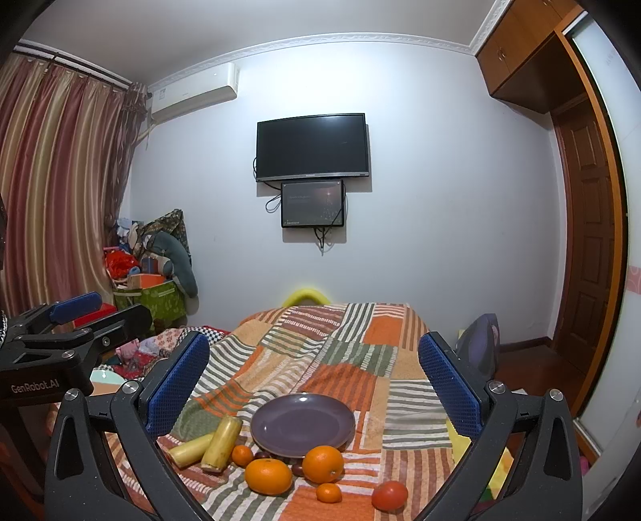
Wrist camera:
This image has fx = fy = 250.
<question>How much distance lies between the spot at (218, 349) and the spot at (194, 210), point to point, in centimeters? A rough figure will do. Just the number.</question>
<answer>140</answer>
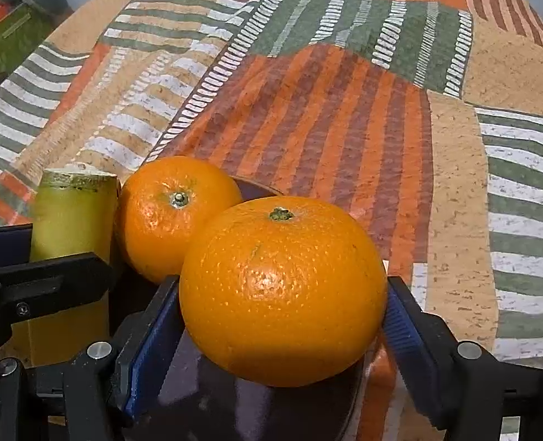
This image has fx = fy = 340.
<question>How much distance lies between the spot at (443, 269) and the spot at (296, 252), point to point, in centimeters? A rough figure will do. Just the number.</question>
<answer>9</answer>
